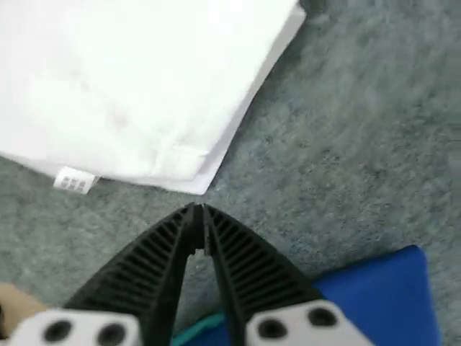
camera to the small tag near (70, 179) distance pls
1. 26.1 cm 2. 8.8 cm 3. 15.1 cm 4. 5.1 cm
3
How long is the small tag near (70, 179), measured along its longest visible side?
1.6 cm.
